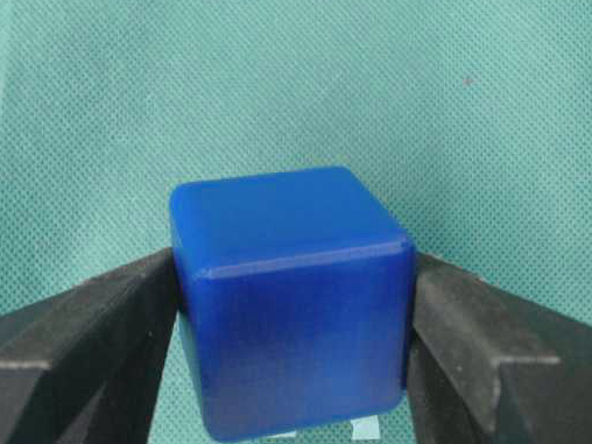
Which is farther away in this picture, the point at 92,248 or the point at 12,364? point at 92,248
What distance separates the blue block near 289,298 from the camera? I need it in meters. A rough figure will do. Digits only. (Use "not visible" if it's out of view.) 0.12
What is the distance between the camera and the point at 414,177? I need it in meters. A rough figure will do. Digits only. 0.21
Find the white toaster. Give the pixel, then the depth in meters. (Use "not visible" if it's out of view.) not visible
